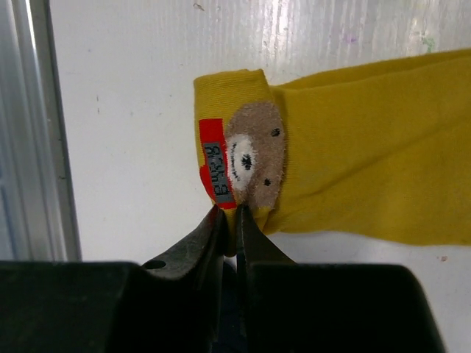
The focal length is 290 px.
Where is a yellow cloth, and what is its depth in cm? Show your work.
Pixel: (378, 168)
Endpoints: (333, 70), (333, 229)
Apparent span = 229 − 70 = 159 px
True span ≈ 7.5 cm
Depth = focal length × true span / apparent span = 290 × 7.5 / 159 = 13.7 cm
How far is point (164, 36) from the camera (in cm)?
15.9
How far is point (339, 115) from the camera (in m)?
0.127
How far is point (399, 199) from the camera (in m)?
0.127
